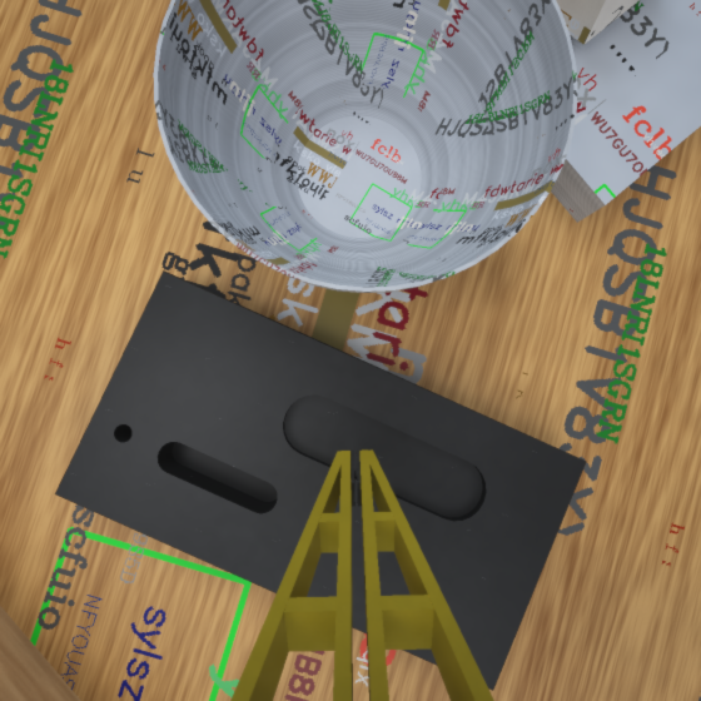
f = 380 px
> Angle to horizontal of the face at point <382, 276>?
59 deg
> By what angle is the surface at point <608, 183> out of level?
0 deg
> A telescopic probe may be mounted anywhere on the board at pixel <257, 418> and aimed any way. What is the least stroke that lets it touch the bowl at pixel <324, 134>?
0.025 meters
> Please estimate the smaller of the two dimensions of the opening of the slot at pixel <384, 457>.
0.023 meters
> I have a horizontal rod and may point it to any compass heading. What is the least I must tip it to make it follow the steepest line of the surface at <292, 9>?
59 deg
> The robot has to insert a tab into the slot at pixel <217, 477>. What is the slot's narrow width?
0.012 meters
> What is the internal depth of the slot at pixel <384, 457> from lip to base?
0.004 meters
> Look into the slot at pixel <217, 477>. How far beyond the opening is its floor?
0.013 meters
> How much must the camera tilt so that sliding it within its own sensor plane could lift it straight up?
87 deg
